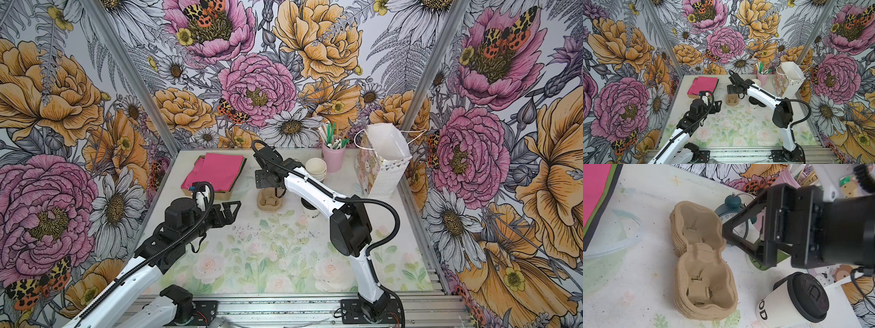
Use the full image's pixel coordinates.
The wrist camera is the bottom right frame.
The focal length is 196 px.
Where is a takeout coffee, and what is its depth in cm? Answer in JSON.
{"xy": [793, 300], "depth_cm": 33.2}
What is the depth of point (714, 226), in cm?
39.9
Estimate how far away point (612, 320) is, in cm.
27.8
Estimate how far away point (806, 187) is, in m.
0.163
